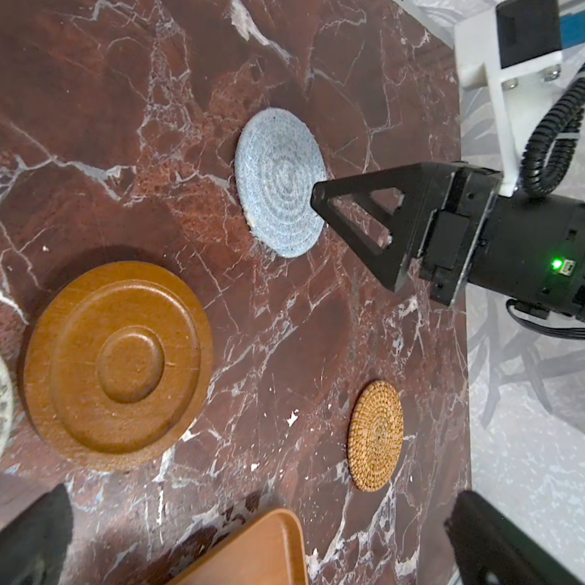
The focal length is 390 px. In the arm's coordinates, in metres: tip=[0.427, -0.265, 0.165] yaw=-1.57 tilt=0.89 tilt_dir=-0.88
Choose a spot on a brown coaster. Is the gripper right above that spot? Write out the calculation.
Brown coaster: pixel (118, 365)
Where the gripper would land: (56, 411)
Offset right in the image ≈ 0.033 m
Offset up in the image ≈ 0.018 m
Image right, in the arm's axes = (cos(yaw), sin(yaw)) = (cos(-1.57), sin(-1.57)) = (0.001, -1.000)
Image up, in the arm's axes = (-sin(yaw), cos(yaw)) = (1.000, 0.001)
Move = offset right × image right + offset up × image up = 0.033 × (0.001, -1.000) + 0.018 × (1.000, 0.001) = (0.018, -0.033) m
New position = tip + move = (0.427, -0.265) + (0.018, -0.033) = (0.445, -0.298) m
Distance to move = √(0.018² + (-0.033)²) = 0.038 m
Lined up (within 0.02 m)? 0.038 ≥ 0.02, so no
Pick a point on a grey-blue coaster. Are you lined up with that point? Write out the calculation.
Grey-blue coaster: pixel (279, 161)
Where the gripper would land: (56, 411)
Offset right in the image ≈ 0.157 m
Offset up in the image ≈ 0.156 m
Image right, in the arm's axes = (cos(yaw), sin(yaw)) = (cos(-1.57), sin(-1.57)) = (0.001, -1.000)
Image up, in the arm's axes = (-sin(yaw), cos(yaw)) = (1.000, 0.001)
Move = offset right × image right + offset up × image up = 0.157 × (0.001, -1.000) + 0.156 × (1.000, 0.001) = (0.156, -0.157) m
New position = tip + move = (0.427, -0.265) + (0.156, -0.157) = (0.583, -0.422) m
Distance to move = √(0.156² + (-0.157)²) = 0.221 m
Lined up (within 0.02 m)? 0.221 ≥ 0.02, so no
